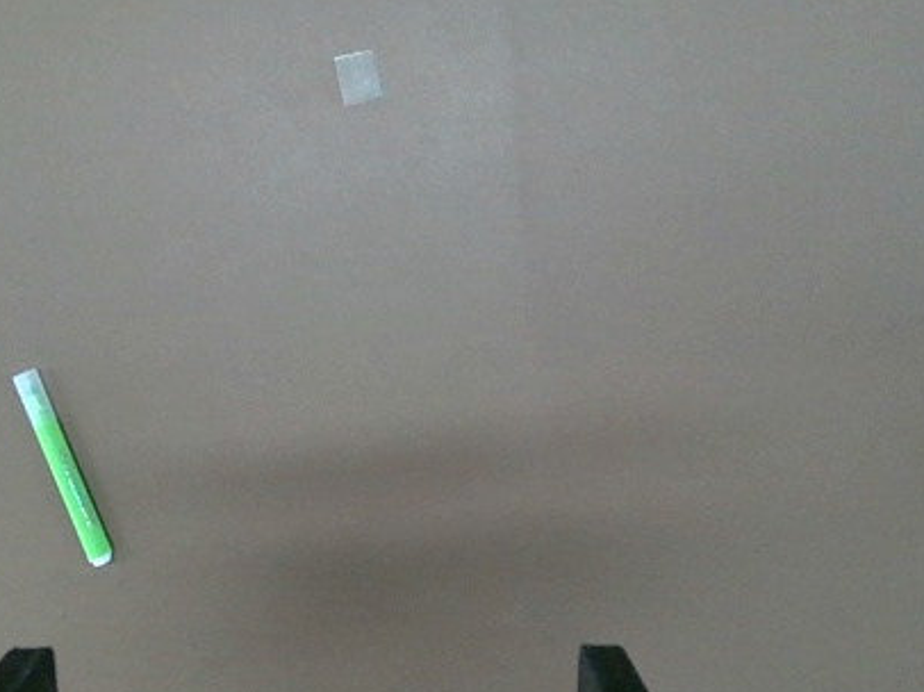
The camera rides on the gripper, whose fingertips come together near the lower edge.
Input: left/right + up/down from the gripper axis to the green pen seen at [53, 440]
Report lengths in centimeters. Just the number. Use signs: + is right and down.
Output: [-19.5, 4.2]
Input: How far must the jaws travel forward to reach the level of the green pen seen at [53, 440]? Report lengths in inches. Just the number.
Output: 15.4
